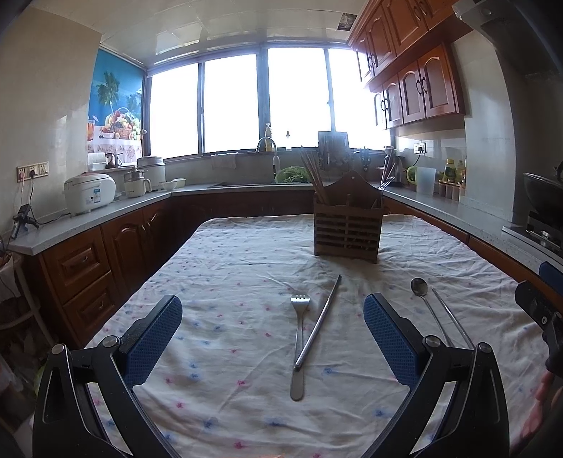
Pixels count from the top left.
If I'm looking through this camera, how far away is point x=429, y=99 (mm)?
Depth: 919 mm.

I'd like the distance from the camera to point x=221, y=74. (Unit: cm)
Around 186.8 cm.

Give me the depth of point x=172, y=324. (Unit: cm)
Looks like 9.0 cm.

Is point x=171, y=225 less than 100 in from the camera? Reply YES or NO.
YES

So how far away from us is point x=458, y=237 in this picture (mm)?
579 mm, roughly.

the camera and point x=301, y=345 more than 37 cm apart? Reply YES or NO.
NO

